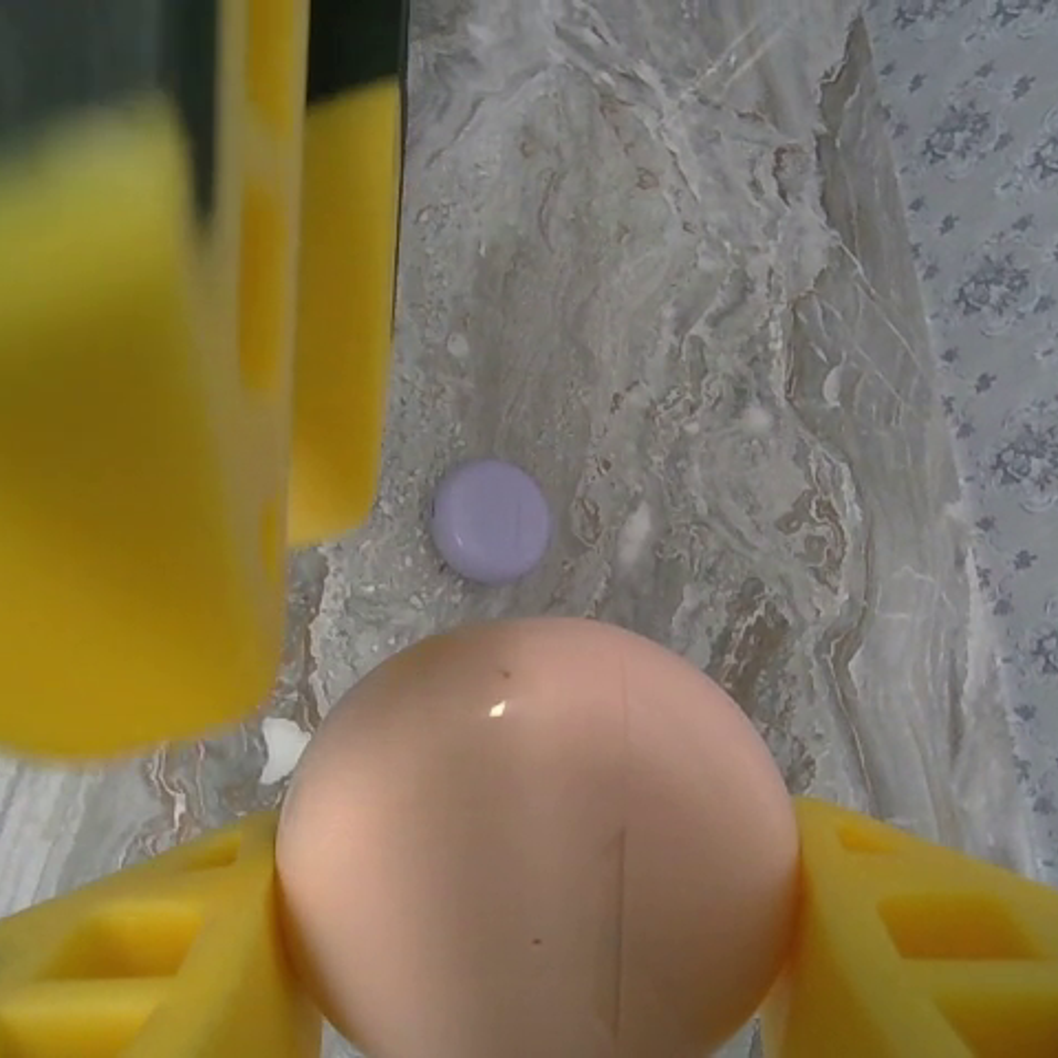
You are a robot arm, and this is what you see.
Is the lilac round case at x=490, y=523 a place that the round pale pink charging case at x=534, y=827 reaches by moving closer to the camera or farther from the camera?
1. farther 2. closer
1.

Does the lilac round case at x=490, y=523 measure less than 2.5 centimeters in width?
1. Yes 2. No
2.

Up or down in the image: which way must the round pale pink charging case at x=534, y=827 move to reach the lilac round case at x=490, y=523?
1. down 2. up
2.

